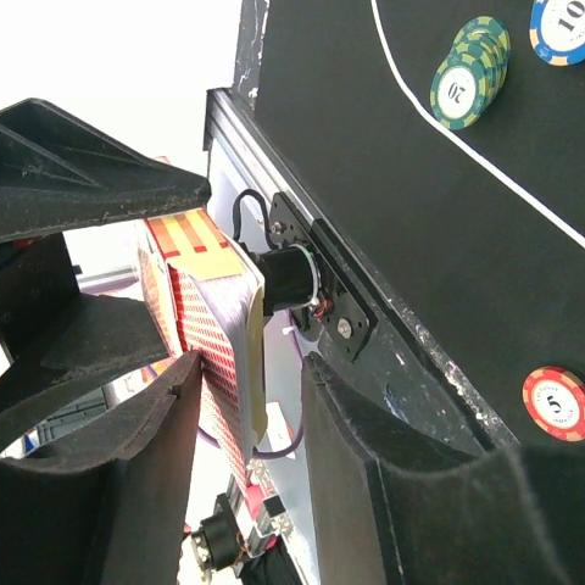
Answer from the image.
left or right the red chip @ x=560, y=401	right
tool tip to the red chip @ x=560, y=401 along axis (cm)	4
